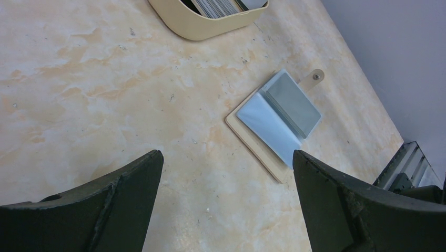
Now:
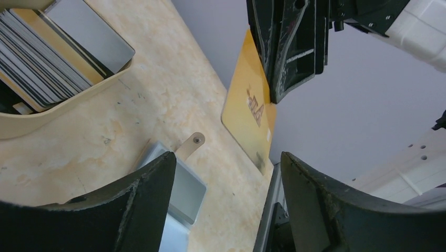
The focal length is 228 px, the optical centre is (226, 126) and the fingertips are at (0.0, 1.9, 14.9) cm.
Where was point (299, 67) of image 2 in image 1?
out of view
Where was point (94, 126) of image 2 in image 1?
[237, 50]
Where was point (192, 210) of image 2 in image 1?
[305, 127]
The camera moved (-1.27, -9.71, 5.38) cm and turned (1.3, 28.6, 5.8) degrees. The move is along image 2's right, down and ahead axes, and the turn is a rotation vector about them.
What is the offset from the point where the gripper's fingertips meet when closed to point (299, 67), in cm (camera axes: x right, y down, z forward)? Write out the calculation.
Match in image 1: out of view, so can't triangulate
Depth by eye ≈ 20.7 cm
Right of the camera = (x - centre x) * depth / focal length = (299 - 226) * 20.7 / 228 = 6.6 cm
Down from the camera = (y - centre y) * depth / focal length = (67 - 126) * 20.7 / 228 = -5.4 cm
Offset = (right, down, depth) - fingertips = (6.6, -5.4, 20.7) - (0.0, 1.9, 14.9) = (6.6, -7.3, 5.8) cm
If I closed now, would that point be between the fingertips? no
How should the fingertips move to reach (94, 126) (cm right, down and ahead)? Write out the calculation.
Match in image 1: (237, 50)
Lens distortion: small
With the camera's turn undone = (237, 50) rotated by (-1.3, -28.6, -5.8) degrees = (107, 53)
Shift in y = 53 - 126 = -73 px
Pixels from centre = 53 - 126 = -73 px
Depth = (focal length * move down - pixels from centre * move ahead) / shift = (228 * (-9.71) - (-73) * 5.38) / (-73) = (-2213.88 - (-392.74)) / (-73) = -1821.14 / (-73) = 24.9 cm
Right of the camera = (x - centre x) * depth / focal length = (94 - 226) * 24.9 / 228 = -14.4 cm
Down from the camera = (y - centre y) * depth / focal length = (126 - 126) * 24.9 / 228 = 0.0 cm
Offset = (right, down, depth) - fingertips = (-14.4, 0.0, 24.9) - (0.0, 1.9, 14.9) = (-14.4, -1.9, 10.0) cm
If I closed now, would that point be between the fingertips? no
